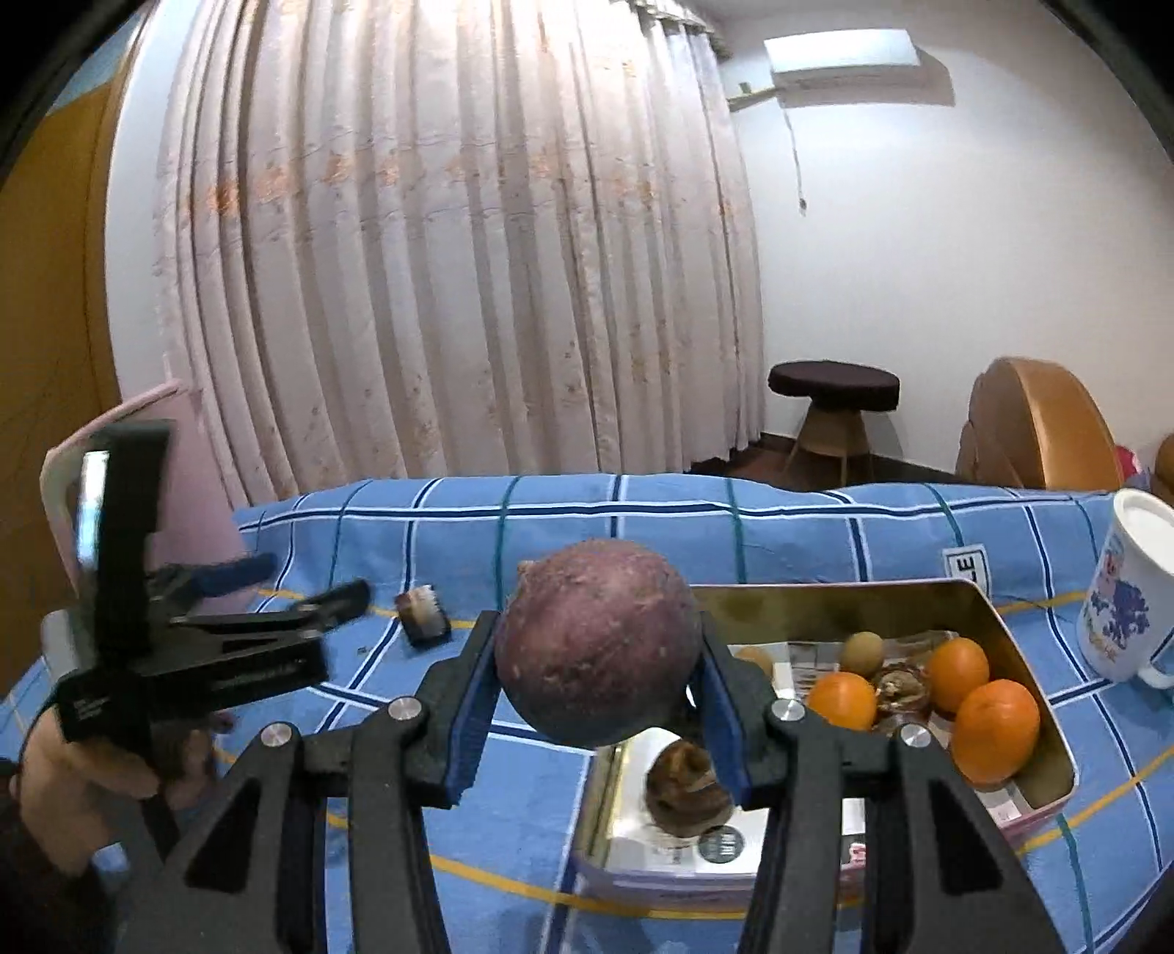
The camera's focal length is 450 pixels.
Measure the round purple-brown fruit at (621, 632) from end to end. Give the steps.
Real size ≈ 4.4 cm
Edge pixels: (500, 679), (695, 604)
Apparent size = √((695 - 500)² + (679 - 604)²) = 209 px
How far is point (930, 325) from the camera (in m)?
1.597
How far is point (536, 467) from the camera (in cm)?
136.7
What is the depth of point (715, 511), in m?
0.268
